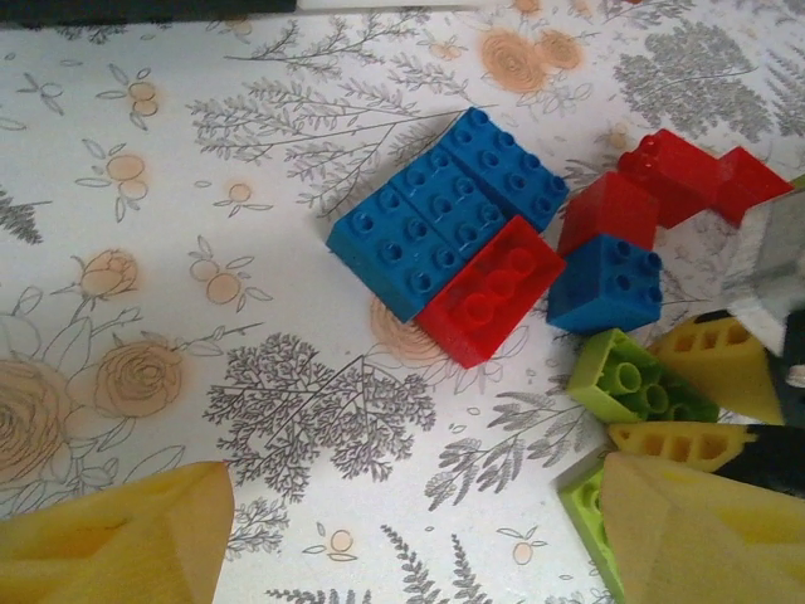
(1) Once the photo is flipped top to bottom, which side of the frame holds the blue brick at x=608, y=288, right or left?
Solution: right
(2) To push the blue brick at x=608, y=288 off the nearer of the photo's left and right edges, which side of it do I poke, right or left?
Solution: left
